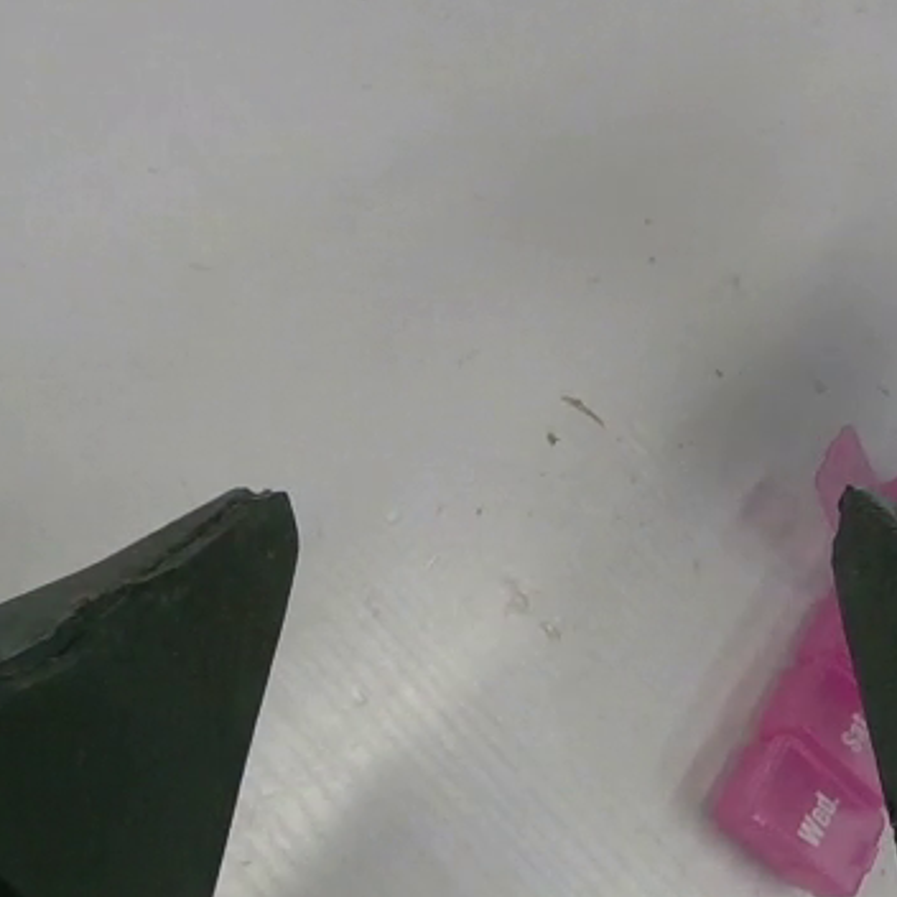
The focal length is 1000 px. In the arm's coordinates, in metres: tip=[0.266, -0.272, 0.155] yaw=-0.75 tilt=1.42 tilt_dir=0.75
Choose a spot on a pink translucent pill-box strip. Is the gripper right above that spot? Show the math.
Pink translucent pill-box strip: pixel (801, 801)
Where the gripper would land: (359, 700)
Gap right in the image ≈ 0.117 m
Gap up in the image ≈ -0.020 m
Image right, in the arm's axes = (cos(yaw), sin(yaw)) = (cos(-0.75), sin(-0.75)) = (0.732, -0.682)
Image up, in the arm's axes = (-sin(yaw), cos(yaw)) = (0.682, 0.732)
Move = gap right × image right + gap up × image up = 0.117 × (0.732, -0.682) + (-0.020) × (0.682, 0.732) = (0.072, -0.094) m
Goal = tip + move = (0.266, -0.272) + (0.072, -0.094) = (0.338, -0.366) m
Length of the move = √(0.072² + (-0.094)²) = 0.118 m
Lined up (within 0.02 m)? 0.118 ≥ 0.02, so no
